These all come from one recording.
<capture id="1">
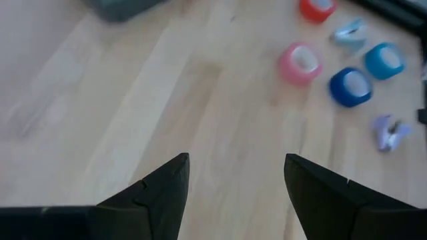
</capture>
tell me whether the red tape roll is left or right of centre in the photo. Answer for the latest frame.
right

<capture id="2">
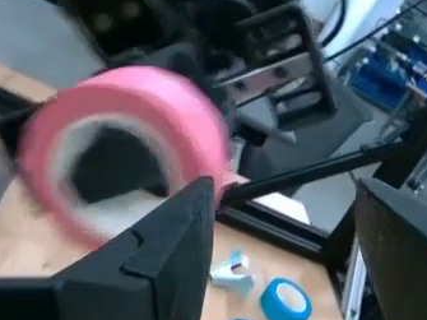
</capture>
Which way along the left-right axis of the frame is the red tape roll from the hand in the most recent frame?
left

